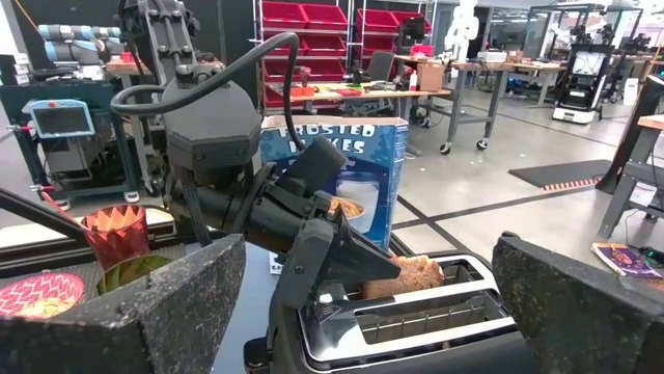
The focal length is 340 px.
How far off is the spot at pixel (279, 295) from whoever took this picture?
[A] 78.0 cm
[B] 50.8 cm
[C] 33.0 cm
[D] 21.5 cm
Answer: D
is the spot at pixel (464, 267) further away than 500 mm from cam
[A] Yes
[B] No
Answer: B
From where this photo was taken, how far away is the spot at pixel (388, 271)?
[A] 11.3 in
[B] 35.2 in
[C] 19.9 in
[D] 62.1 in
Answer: A
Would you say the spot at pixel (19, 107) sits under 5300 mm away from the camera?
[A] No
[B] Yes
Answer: B
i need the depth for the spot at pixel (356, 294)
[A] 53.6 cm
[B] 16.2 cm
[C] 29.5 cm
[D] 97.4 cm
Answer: C
